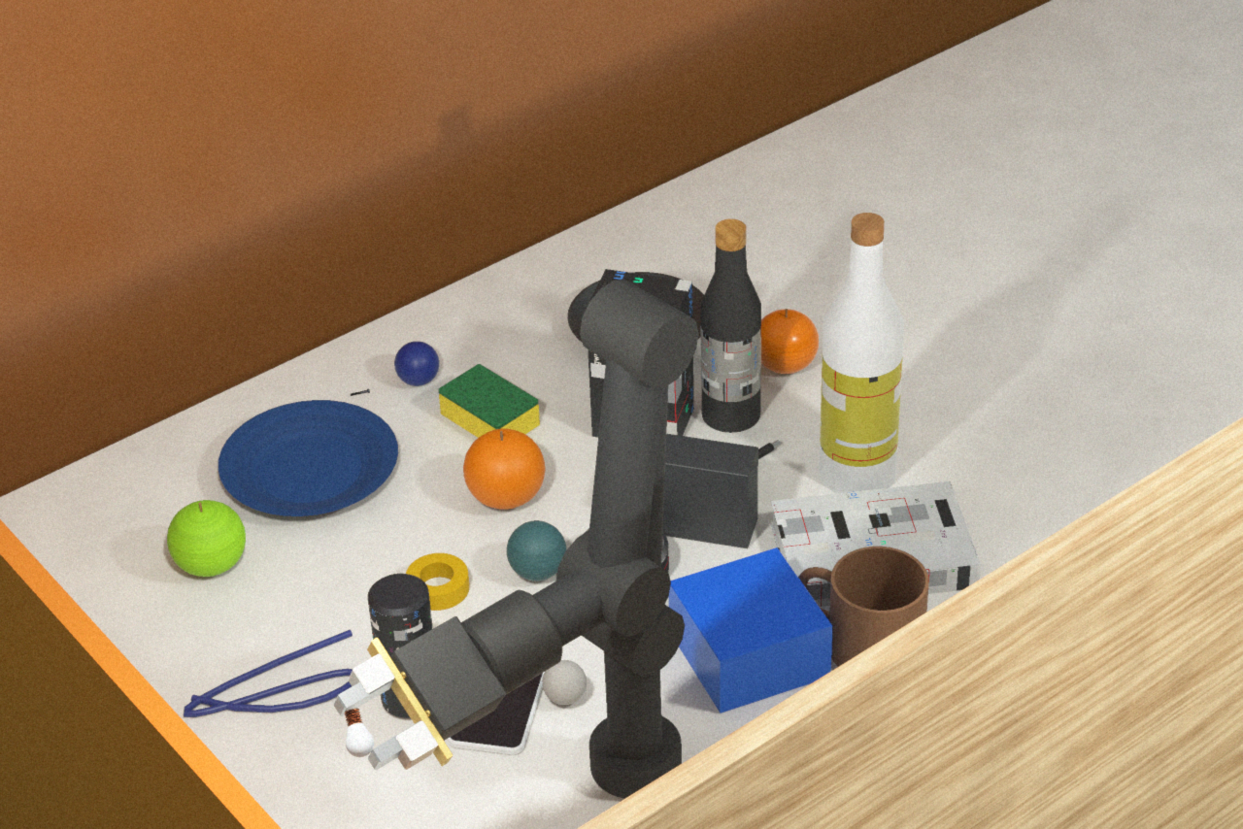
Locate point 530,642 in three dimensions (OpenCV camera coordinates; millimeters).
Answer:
(-68, 170, 1819)

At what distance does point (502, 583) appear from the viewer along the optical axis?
2.293m

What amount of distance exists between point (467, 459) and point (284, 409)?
237 millimetres

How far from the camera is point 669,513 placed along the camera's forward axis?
2318 mm

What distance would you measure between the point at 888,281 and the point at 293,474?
2.256 feet

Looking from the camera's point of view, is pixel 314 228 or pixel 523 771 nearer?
pixel 523 771

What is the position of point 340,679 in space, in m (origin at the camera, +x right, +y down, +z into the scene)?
(-0.255, 0.240, 2.202)

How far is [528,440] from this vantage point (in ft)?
7.721

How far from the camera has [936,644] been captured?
1.635 m

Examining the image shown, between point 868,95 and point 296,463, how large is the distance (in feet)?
3.003

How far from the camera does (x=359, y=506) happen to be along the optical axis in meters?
2.385

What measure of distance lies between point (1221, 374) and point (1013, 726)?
33.70 inches

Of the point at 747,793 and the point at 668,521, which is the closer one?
the point at 747,793

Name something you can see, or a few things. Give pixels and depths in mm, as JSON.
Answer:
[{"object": "plate", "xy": [308, 457], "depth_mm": 2439}]

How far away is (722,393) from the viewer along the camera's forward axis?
242.5 centimetres

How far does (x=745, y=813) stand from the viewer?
1586 mm

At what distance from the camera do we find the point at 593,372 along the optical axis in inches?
94.57

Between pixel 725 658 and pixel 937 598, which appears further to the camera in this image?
pixel 937 598
